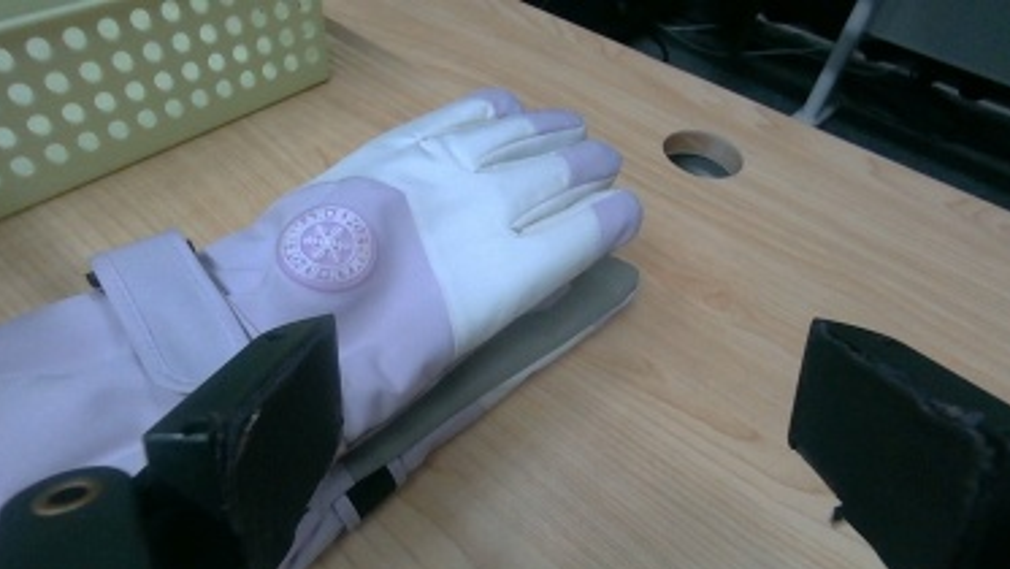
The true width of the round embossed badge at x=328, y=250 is 2.8 centimetres.
